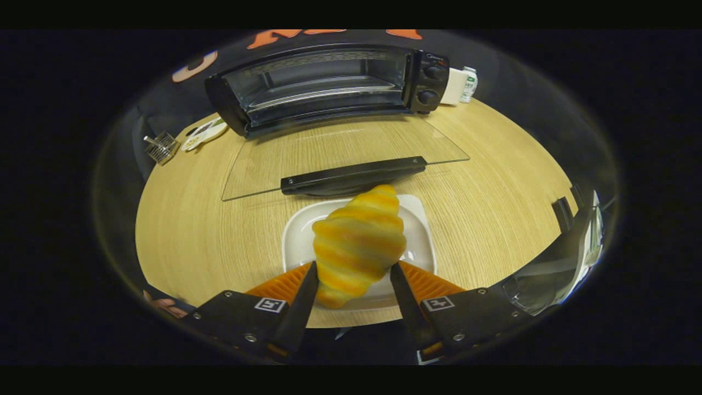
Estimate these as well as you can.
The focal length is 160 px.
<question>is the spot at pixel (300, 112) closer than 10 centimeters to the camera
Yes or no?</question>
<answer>No.</answer>
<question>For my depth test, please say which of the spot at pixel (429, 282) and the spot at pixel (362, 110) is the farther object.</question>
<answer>The spot at pixel (362, 110).</answer>
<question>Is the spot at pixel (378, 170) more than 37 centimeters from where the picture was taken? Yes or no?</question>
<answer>No.</answer>
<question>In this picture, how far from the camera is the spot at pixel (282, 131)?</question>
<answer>26.6 centimeters.</answer>
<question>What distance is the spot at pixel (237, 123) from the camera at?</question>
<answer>21.3 centimeters.</answer>
